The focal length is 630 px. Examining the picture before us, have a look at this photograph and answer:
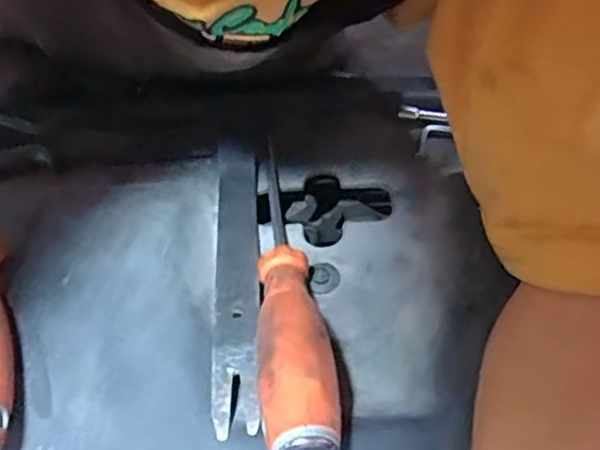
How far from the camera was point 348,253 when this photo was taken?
0.344 meters

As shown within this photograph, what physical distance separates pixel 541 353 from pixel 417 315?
0.312 ft

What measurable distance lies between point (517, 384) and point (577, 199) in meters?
0.069

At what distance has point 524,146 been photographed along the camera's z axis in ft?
0.724

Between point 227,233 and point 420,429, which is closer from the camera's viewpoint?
point 420,429

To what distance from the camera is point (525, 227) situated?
9.38 inches

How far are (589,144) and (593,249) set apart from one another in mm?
44

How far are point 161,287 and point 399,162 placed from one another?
0.174 metres

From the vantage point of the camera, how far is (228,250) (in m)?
0.343

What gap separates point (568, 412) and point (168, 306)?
0.183m

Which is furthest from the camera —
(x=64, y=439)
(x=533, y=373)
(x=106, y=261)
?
(x=106, y=261)

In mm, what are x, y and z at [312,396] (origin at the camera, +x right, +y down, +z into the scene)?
(5, 64, 238)

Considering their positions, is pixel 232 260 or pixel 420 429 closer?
pixel 420 429

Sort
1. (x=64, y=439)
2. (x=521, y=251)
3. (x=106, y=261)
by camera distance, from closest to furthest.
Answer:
(x=521, y=251)
(x=64, y=439)
(x=106, y=261)

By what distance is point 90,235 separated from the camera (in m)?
0.342

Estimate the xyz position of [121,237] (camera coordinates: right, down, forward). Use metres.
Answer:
(-0.090, 0.006, 0.338)

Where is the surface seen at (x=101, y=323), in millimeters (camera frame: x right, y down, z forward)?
(-90, 45, 303)

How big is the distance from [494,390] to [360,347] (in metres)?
0.094

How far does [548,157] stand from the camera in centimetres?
21.4

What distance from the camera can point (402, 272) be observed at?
33.3 centimetres

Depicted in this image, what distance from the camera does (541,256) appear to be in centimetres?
23.8

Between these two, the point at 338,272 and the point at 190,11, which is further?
the point at 338,272

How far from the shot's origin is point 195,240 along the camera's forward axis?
1.128 ft
